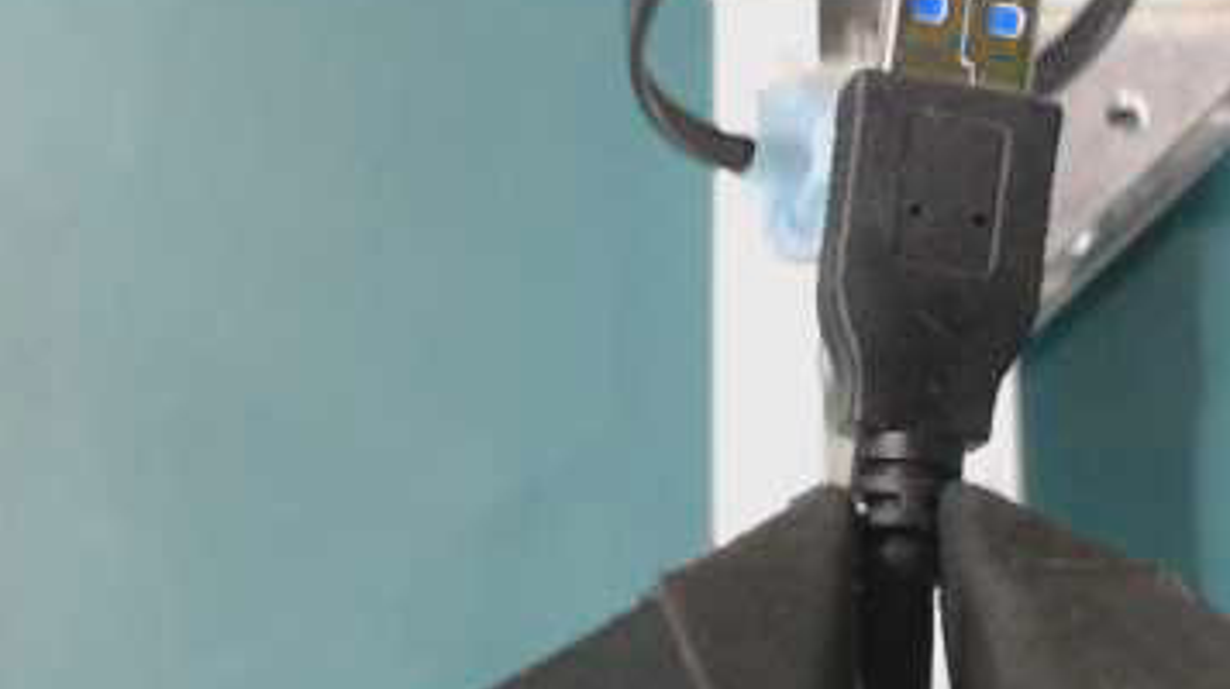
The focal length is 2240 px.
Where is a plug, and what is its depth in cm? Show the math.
Pixel: (945, 146)
Edge pixels: (827, 218), (1043, 245)
Size in the image = √((1043 − 827)² + (245 − 218)²) = 218 px
True size ≈ 1.5 cm
Depth = focal length × true size / size in the image = 2240 × 1.5 / 218 = 15.4 cm
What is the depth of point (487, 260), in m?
0.242
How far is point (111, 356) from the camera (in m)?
0.239
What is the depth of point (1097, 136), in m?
0.221
